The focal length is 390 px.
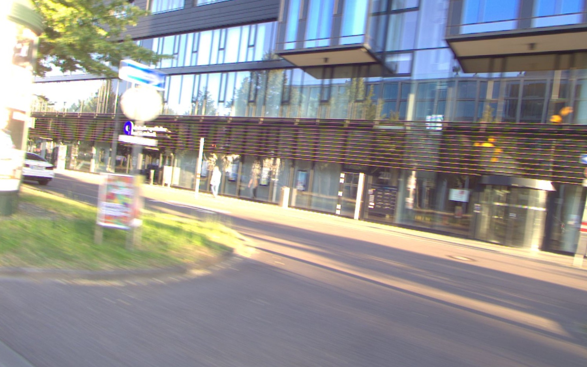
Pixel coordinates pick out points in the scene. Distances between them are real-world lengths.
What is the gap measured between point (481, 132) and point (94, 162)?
30.8 metres

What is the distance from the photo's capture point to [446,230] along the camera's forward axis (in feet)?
58.4

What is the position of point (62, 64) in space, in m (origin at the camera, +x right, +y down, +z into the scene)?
(-8.17, -4.03, 14.08)

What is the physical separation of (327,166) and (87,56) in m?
12.8

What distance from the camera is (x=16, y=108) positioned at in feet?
28.4

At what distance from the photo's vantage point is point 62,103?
124 feet

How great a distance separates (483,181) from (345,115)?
785 cm

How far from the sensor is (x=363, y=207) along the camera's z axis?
20.1 meters

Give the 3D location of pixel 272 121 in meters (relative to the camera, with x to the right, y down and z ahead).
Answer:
(-1.28, -3.63, 23.72)

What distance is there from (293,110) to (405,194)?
322 inches

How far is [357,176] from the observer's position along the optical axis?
2253 cm

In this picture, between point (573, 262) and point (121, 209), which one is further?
point (573, 262)

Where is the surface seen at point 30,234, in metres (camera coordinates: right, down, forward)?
(-4.47, 0.84, 6.74)

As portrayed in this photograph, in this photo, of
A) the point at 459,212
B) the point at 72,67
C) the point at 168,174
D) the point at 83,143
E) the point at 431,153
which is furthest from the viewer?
the point at 83,143

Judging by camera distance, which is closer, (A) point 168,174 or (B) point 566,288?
(B) point 566,288

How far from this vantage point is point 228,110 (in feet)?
85.3

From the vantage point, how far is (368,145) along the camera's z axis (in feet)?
76.7

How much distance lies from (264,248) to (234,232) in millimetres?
1760

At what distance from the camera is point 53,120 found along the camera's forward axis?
1471 inches

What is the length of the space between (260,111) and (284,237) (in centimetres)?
1426

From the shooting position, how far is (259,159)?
79.8 feet

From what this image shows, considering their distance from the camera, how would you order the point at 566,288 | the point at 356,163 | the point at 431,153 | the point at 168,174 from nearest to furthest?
the point at 566,288, the point at 431,153, the point at 356,163, the point at 168,174

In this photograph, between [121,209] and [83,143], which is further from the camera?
[83,143]
